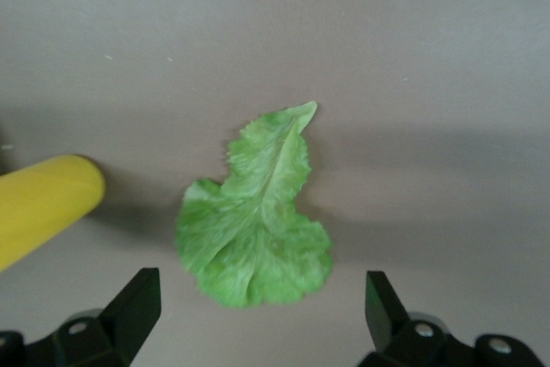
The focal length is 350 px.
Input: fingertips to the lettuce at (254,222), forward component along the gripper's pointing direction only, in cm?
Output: 9.8
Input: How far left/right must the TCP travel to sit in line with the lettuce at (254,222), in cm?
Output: 1.4 to the left
